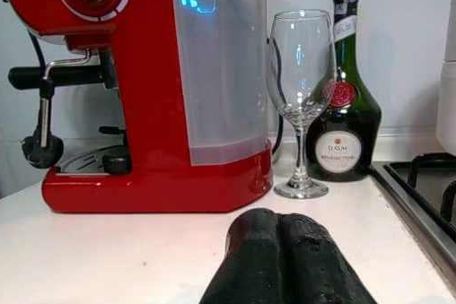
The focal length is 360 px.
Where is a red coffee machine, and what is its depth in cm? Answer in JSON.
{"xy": [180, 43], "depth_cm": 32.6}
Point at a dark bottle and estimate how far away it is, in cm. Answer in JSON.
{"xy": [342, 136], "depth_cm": 42.2}
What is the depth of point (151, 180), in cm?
37.2
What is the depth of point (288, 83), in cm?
39.0
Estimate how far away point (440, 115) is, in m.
0.37
